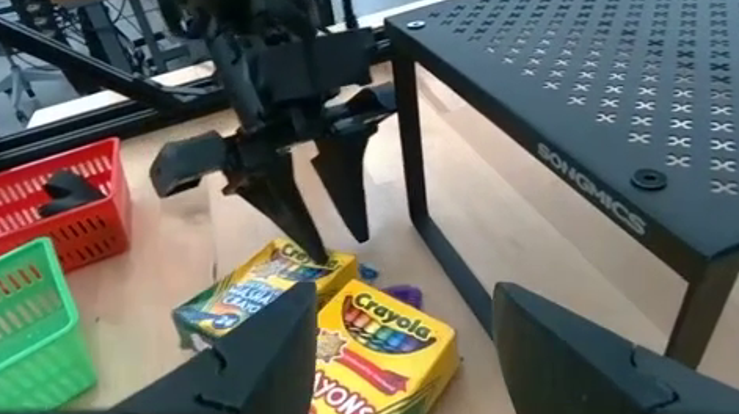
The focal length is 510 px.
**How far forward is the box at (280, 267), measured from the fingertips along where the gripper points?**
around 204 millimetres

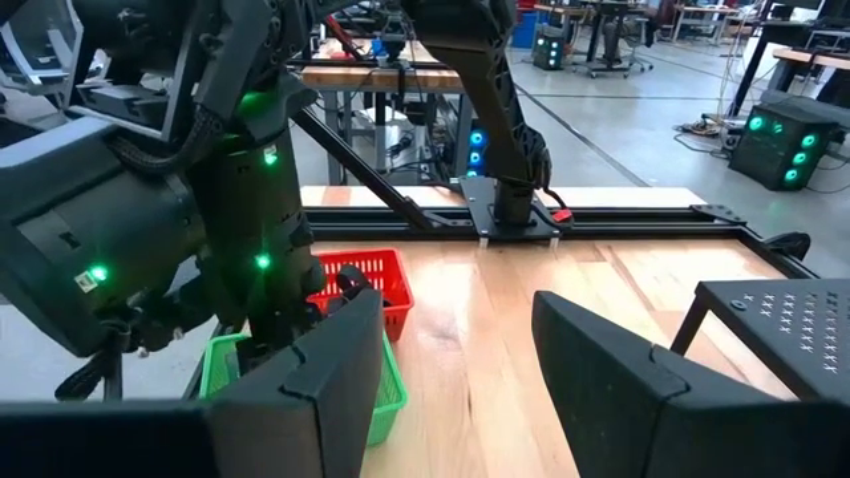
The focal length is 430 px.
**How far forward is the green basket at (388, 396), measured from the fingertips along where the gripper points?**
around 180 millimetres

